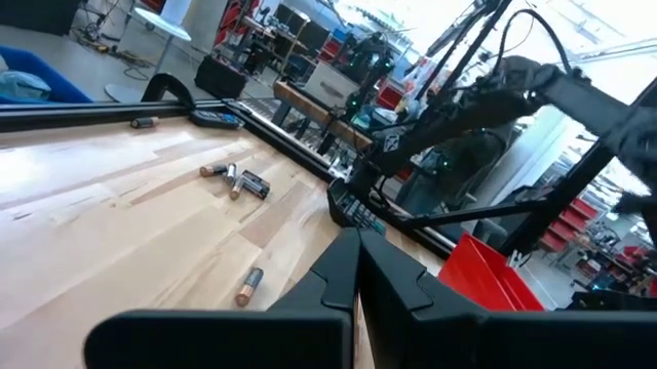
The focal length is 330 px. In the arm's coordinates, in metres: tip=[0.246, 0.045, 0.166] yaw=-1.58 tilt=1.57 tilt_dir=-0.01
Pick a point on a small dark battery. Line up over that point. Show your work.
Small dark battery: pixel (257, 185)
Spot straight below the gripper: below the image
Offset right in the image ~ -0.049 m
Offset up in the image ~ 0.405 m
Image right, in the arm's axes = (cos(yaw), sin(yaw)) = (cos(-1.58), sin(-1.58)) = (-0.009, -1.000)
Image up, in the arm's axes = (-sin(yaw), cos(yaw)) = (1.000, -0.009)
Move = offset right * image right + offset up * image up = -0.049 * (-0.009, -1.000) + 0.405 * (1.000, -0.009) = (0.405, 0.045) m
Target = tip + move = (0.246, 0.045) + (0.405, 0.045) = (0.651, 0.090) m
Distance to move = sqrt(0.405**2 + 0.045**2) = 0.407 m
Lined up to begin with (within 0.02 m)? 0.407 >= 0.02, so no
